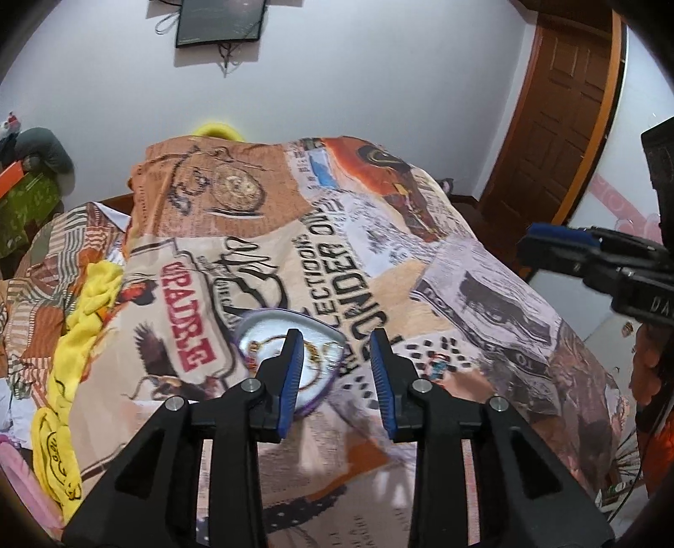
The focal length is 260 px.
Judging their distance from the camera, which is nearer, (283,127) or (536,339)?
(536,339)

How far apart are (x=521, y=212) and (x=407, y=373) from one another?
2.125 meters

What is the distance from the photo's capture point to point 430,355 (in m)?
0.219

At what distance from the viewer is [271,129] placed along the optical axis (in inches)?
46.65

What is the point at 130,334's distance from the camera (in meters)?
0.194

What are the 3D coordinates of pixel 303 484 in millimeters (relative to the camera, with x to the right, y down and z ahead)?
(-27, 166, 150)

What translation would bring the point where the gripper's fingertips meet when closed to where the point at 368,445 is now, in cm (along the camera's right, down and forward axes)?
(2.2, 9.1, 2.6)

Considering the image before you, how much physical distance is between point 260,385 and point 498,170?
2.325 metres

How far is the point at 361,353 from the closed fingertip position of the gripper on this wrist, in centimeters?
12.0

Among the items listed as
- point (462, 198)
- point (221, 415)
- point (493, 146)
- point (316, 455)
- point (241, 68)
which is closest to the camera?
point (221, 415)

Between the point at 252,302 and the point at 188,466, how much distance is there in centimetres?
22.6

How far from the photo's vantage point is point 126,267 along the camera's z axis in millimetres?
324

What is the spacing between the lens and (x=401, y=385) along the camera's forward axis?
8.1cm

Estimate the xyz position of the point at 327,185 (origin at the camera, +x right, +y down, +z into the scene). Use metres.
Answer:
(-0.026, -0.218, 0.628)

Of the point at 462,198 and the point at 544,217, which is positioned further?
the point at 462,198

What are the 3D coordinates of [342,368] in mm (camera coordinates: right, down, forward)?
(4, 93, 238)

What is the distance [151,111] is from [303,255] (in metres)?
1.268

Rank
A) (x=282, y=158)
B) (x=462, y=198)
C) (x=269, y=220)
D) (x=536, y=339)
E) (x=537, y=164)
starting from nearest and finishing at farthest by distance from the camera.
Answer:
1. (x=536, y=339)
2. (x=269, y=220)
3. (x=282, y=158)
4. (x=537, y=164)
5. (x=462, y=198)

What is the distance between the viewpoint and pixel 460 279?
341mm

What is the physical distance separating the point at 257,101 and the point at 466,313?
130.7 cm

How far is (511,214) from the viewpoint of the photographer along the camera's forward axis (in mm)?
1705

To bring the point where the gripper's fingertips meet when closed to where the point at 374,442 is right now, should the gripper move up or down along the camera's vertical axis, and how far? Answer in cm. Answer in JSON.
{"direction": "down", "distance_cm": 8.9}

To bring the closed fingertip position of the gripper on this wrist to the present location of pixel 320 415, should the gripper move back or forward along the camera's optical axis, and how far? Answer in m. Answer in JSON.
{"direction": "forward", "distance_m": 0.071}

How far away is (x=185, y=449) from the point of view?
51 millimetres

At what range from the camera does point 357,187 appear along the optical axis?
62.5 centimetres

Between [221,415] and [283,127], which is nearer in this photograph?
[221,415]

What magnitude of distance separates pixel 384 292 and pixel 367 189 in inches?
16.19
